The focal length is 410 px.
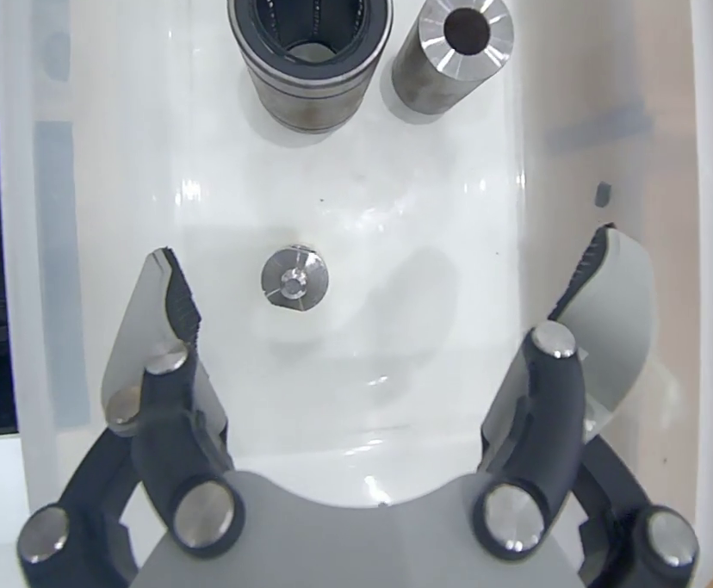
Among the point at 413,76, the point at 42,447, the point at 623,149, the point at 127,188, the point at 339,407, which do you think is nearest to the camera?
the point at 42,447

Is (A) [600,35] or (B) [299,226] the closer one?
(A) [600,35]

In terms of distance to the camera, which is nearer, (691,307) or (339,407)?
(691,307)

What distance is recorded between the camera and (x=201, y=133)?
18.4cm

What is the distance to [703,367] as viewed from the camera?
0.121 meters

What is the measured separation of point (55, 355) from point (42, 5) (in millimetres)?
87

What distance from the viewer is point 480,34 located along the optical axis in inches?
5.56

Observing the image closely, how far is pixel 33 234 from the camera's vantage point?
97 mm

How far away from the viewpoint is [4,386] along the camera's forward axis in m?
0.484

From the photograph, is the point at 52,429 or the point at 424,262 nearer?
the point at 52,429

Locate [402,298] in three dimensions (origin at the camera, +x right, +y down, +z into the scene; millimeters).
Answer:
(22, 2, 208)

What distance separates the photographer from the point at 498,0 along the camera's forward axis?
0.136 m

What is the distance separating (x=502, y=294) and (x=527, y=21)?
0.140 m

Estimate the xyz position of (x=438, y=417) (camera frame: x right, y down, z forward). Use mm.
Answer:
(42, 64, 222)

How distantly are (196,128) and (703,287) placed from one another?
0.206 m

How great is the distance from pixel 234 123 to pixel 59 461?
0.143m

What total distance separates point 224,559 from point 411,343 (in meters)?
0.160

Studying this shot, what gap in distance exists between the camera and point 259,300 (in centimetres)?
20.1

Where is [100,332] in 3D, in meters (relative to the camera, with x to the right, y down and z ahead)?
(-0.117, 0.017, 0.194)

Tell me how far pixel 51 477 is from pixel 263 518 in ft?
0.251

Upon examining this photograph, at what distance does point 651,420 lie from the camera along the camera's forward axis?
0.144 meters

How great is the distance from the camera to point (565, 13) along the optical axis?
15.5cm

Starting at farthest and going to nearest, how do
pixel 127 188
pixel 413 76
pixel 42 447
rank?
pixel 127 188, pixel 413 76, pixel 42 447
